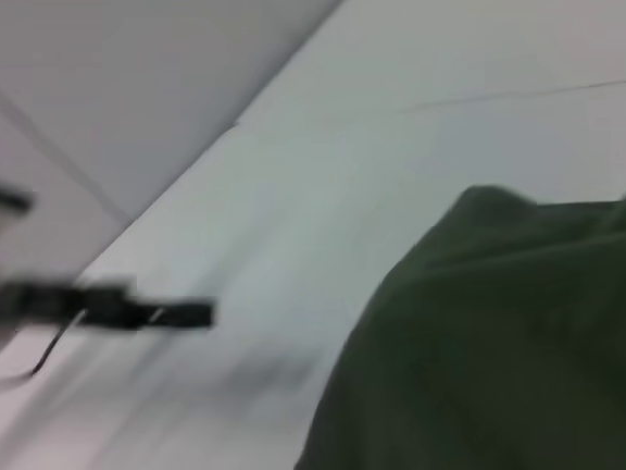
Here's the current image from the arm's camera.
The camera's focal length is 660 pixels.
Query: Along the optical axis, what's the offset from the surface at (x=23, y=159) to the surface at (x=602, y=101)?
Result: Roughly -36.2 centimetres
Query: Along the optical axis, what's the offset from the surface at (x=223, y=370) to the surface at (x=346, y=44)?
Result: Roughly 40.8 centimetres
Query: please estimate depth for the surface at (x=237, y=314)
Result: Roughly 55.4 centimetres
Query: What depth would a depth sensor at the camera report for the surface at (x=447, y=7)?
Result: Roughly 78.0 centimetres
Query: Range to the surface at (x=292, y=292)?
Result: Roughly 52.8 centimetres
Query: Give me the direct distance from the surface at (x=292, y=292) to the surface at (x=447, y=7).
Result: Roughly 43.7 centimetres
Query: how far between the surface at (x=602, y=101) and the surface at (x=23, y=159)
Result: Roughly 66.7 centimetres
